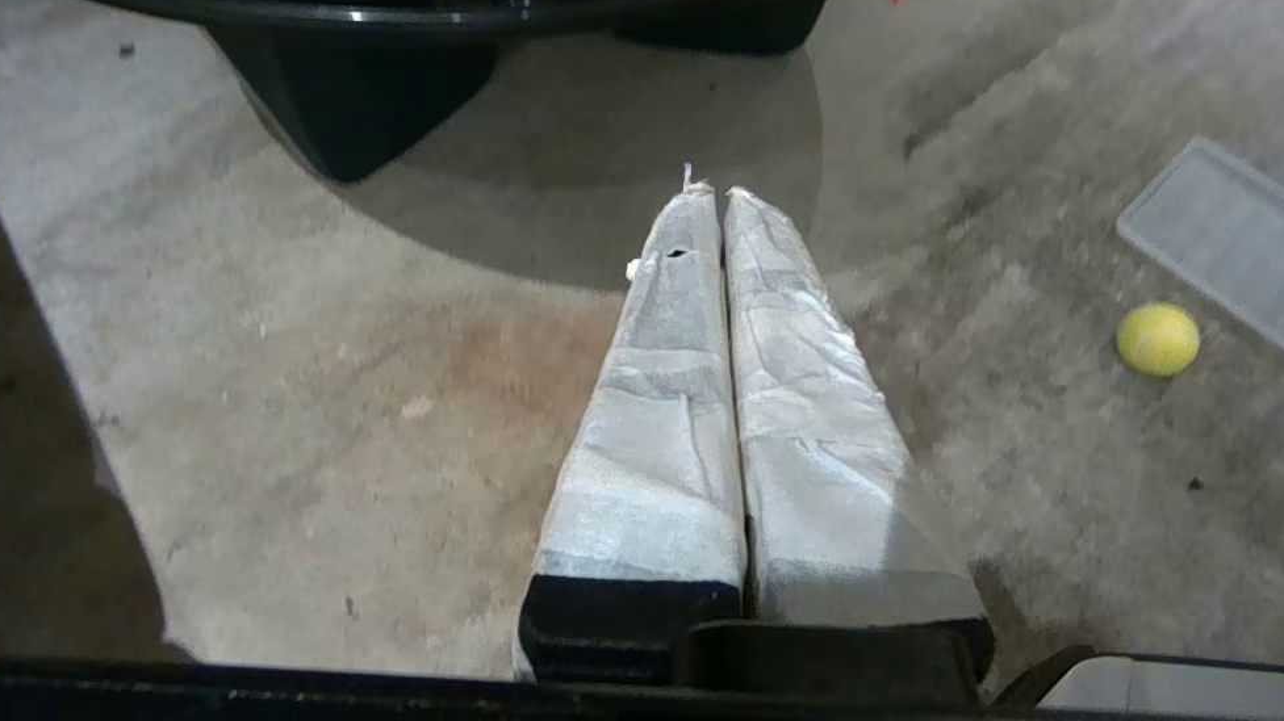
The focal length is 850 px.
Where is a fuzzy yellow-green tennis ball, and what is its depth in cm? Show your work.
Pixel: (1158, 342)
Edge pixels: (1158, 304), (1158, 376)
Size in pixels = 376 - 304 = 72 px
Real size: about 6.4 cm
Depth = focal length * real size / size in pixels = 850 * 6.4 / 72 = 75.6 cm
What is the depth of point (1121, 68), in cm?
99.5
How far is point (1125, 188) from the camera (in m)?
0.90
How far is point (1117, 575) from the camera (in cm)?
68.7
